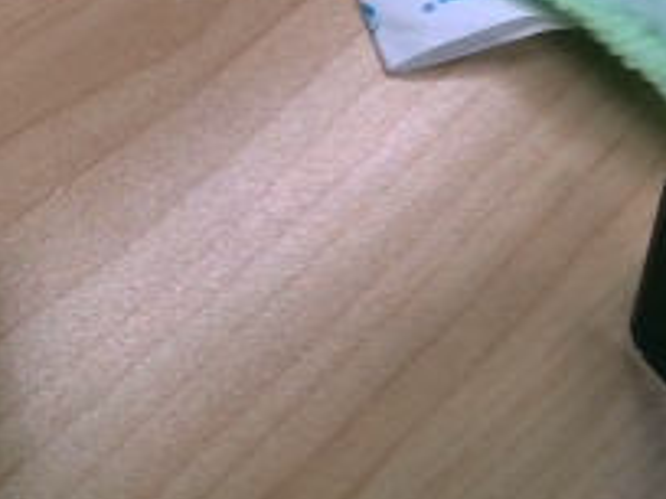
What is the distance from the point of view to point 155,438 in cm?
9.1

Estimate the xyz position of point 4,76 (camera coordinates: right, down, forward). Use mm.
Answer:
(-52, -27, 105)

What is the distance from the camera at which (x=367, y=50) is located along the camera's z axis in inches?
4.58

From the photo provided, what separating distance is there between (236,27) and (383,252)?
0.146 feet

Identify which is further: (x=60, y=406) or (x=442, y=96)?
(x=442, y=96)

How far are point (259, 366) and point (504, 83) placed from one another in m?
0.061

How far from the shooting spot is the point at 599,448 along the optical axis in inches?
3.95

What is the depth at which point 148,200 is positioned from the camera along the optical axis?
0.102 m

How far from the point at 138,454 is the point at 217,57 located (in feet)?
0.203

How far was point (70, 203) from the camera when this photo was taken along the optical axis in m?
0.100

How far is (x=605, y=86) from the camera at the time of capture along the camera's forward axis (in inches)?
4.76

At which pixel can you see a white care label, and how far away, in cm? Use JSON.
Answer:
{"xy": [439, 11], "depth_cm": 12.0}

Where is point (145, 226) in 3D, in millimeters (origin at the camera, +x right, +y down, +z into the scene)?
(-27, -3, 100)

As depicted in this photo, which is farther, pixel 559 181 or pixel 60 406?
pixel 559 181

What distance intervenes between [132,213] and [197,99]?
2.2 cm

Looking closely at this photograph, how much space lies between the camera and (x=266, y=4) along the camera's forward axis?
11.7 cm

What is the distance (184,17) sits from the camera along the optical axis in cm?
11.3
